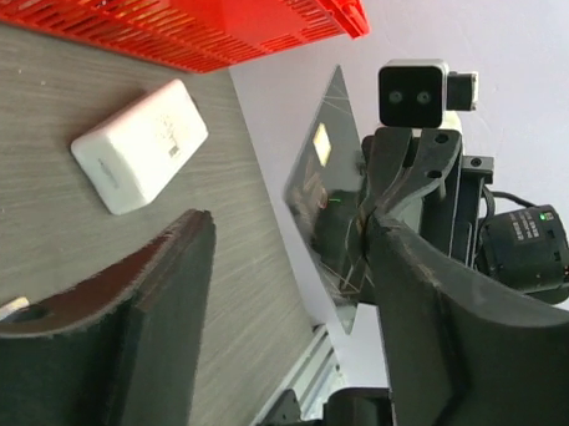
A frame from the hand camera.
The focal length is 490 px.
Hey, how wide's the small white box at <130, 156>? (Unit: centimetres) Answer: 7.3 centimetres
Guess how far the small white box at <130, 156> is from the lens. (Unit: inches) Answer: 16.0 inches
